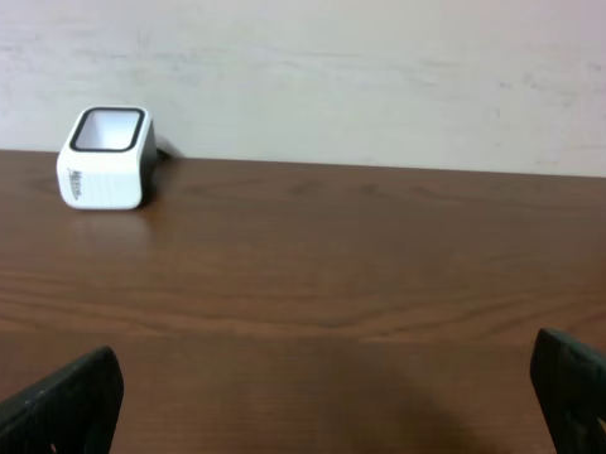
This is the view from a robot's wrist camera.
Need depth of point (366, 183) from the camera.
56.3 centimeters

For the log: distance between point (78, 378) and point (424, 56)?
56.0 centimeters

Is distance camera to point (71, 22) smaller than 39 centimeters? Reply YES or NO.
NO

